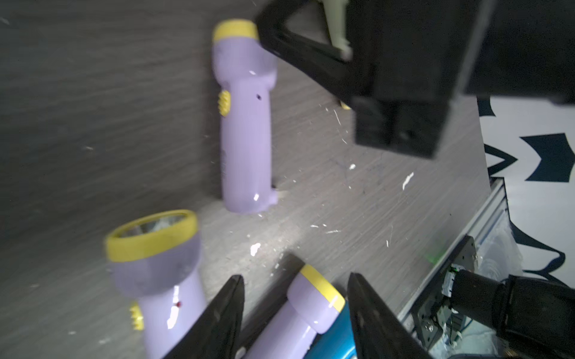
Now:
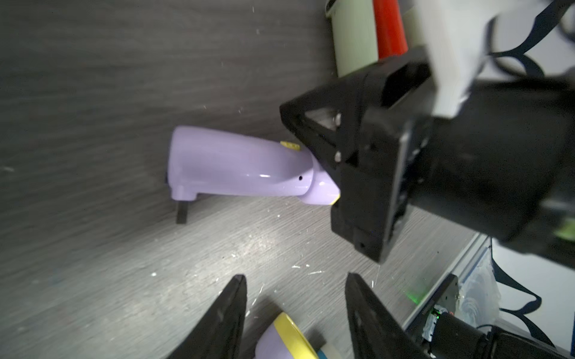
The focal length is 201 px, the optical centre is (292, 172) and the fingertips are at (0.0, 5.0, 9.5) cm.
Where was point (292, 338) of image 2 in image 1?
[321, 281]
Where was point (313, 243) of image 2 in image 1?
[328, 205]
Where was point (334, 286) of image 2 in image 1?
[350, 245]
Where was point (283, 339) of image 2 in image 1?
[312, 282]
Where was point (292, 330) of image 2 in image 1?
[319, 276]
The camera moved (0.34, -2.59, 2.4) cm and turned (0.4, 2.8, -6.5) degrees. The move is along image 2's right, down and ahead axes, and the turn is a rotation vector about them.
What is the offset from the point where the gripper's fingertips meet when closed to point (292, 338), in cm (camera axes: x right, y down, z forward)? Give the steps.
Match in image 1: (321, 281)
Lens distortion: small
With the camera's turn undone = (321, 281) rotated by (-0.4, -2.8, 6.5) degrees = (299, 284)
Parallax in y = 284 - 338 = -54 px
Pixels from centre = 284 - 172 = 112 px
Depth = (focal length * move down - pixels from centre * move ahead) / parallax = (201 * (-2.59) - 112 * 2.4) / (-54) = (-520.59 - 268.8) / (-54) = -789.39 / (-54) = 14.6 cm
Right of the camera: about 0.0 cm
Down from the camera: about 11.3 cm
From the fingertips = (right, down, depth) - fingertips = (0.0, 11.3, 14.6) - (0.0, 5.0, 9.5) = (0.0, 6.3, 5.1) cm
Between the fingers? no
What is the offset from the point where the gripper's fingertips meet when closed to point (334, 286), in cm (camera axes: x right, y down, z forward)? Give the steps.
Match in image 1: (350, 245)
Lens distortion: small
With the camera's turn undone = (350, 245) rotated by (-0.4, -2.8, 6.5) degrees = (331, 251)
Parallax in y = 251 - 286 = -35 px
Pixels from centre = 251 - 172 = 79 px
Depth = (focal length * move down - pixels from centre * move ahead) / parallax = (201 * (-2.59) - 79 * 2.4) / (-35) = (-520.59 - 189.6) / (-35) = -710.19 / (-35) = 20.3 cm
Right of the camera: about 4.1 cm
Down from the camera: about 10.8 cm
From the fingertips = (right, down, depth) - fingertips = (4.1, 10.8, 20.3) - (0.0, 5.0, 9.5) = (4.1, 5.8, 10.8) cm
Between the fingers? no
